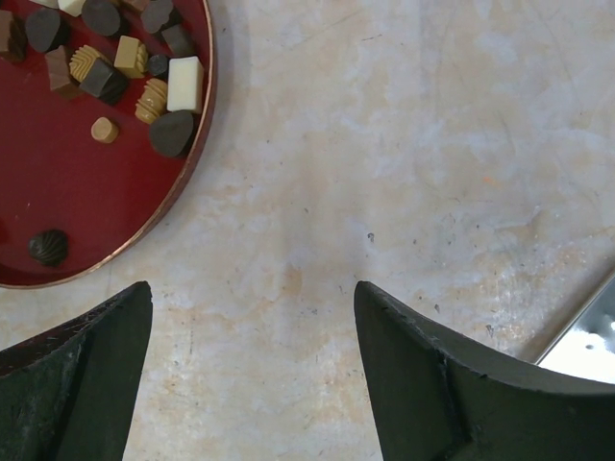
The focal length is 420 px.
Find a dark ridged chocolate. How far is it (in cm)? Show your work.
Position in the image: (50, 242)
Edges: (48, 230), (48, 265)
Size in the image = 265 − 230 = 35 px
Actual size ≈ 2.6 cm
Depth = focal length × actual size ÷ size in the image = 420 × 2.6 ÷ 35 = 31.2 cm
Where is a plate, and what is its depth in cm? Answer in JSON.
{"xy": [47, 180], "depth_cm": 32.9}
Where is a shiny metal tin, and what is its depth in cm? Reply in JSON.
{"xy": [610, 348], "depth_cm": 21.6}
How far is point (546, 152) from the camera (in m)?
0.233
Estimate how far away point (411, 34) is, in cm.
25.9
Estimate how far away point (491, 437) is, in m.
0.063
